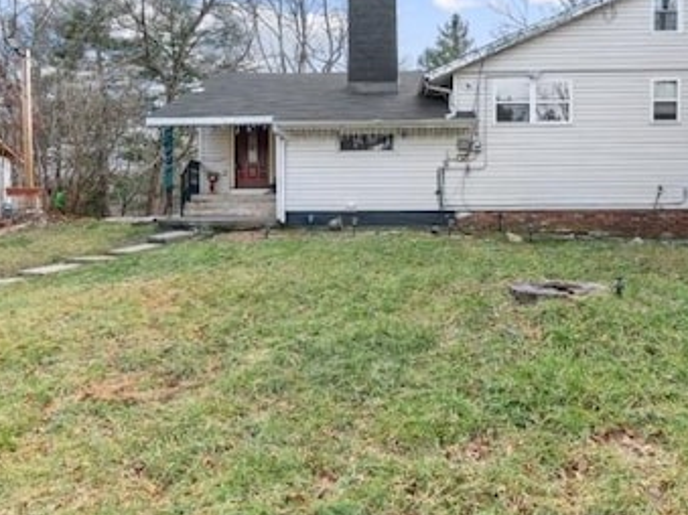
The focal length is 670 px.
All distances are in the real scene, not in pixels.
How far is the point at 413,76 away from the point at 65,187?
1241 cm

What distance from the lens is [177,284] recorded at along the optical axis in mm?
7837

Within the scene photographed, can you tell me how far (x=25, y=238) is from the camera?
1432 centimetres

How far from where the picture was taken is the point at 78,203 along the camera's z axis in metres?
22.1

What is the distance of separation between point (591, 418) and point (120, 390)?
9.98 feet

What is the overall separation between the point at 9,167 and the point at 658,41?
21.8 m

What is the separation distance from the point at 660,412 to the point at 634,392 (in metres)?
0.26

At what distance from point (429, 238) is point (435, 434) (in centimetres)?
805

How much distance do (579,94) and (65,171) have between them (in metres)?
17.3

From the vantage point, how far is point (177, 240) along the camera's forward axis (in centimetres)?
1296

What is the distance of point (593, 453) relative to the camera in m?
3.40

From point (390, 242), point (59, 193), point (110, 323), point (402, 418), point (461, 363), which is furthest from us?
point (59, 193)

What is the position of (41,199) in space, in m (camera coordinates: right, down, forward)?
(-7.72, -1.53, 17.65)

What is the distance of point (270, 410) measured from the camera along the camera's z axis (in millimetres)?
4146

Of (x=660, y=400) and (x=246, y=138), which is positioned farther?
(x=246, y=138)

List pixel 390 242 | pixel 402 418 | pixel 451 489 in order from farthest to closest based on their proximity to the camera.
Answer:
pixel 390 242, pixel 402 418, pixel 451 489

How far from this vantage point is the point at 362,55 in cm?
1557

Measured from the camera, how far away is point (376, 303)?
6.34 metres

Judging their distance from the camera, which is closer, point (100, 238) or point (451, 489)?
point (451, 489)

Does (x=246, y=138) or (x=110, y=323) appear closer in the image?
(x=110, y=323)

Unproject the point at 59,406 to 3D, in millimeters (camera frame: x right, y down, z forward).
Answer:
(-1805, 943, 4471)

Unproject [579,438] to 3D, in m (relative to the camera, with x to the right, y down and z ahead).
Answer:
(1.25, 0.96, 3.54)

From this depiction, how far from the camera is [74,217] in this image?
19081 mm
